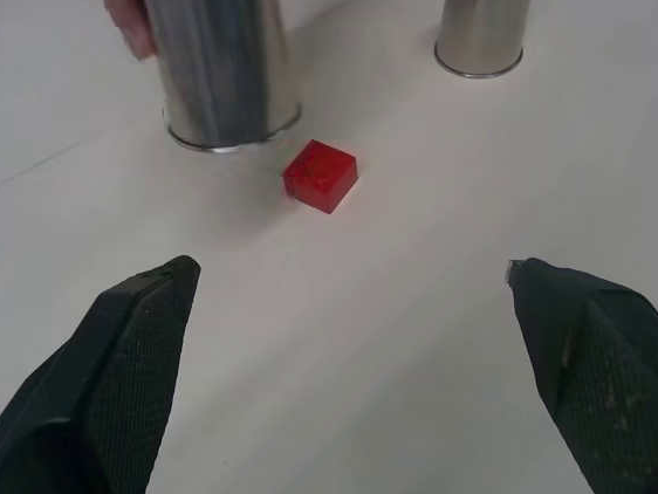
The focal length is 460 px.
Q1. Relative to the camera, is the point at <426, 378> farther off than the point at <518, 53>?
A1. No.

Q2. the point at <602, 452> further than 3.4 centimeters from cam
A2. Yes.

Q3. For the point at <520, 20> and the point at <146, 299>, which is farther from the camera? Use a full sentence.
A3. Looking at the point at <520, 20> and the point at <146, 299>, the one further back is the point at <520, 20>.

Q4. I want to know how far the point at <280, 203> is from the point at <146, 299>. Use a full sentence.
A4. The 3D distance between the point at <280, 203> and the point at <146, 299> comes to 19.0 centimeters.

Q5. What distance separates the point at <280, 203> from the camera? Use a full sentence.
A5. From the lens, the point at <280, 203> is about 26.2 centimeters away.

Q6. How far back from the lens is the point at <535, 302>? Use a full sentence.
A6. The depth at the point at <535, 302> is 9.0 centimeters.

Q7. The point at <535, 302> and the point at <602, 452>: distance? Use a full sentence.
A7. The distance from the point at <535, 302> to the point at <602, 452> is 2.8 centimeters.

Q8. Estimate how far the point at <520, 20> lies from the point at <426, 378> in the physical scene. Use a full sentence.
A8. The point at <426, 378> and the point at <520, 20> sit about 22.3 centimeters from each other.

